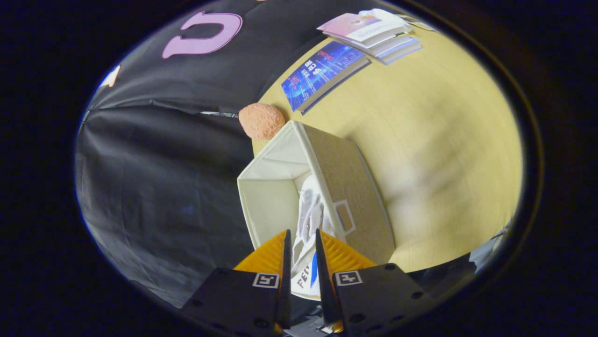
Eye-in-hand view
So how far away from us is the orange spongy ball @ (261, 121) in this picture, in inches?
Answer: 16.2
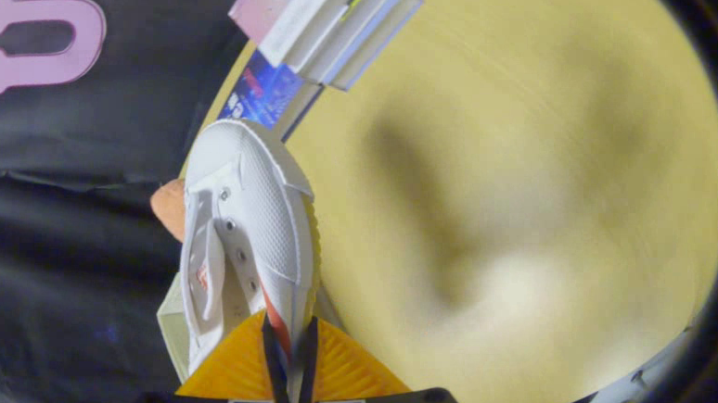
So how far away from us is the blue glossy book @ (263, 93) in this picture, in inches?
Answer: 15.9
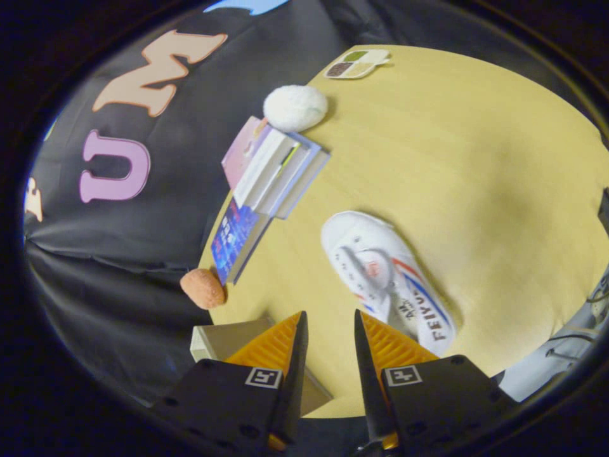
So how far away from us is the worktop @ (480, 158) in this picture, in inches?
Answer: 6.8
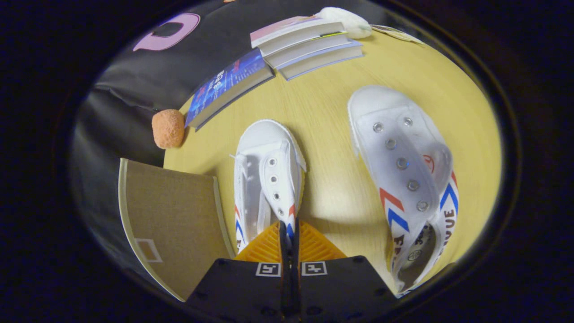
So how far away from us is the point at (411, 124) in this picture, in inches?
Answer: 3.5
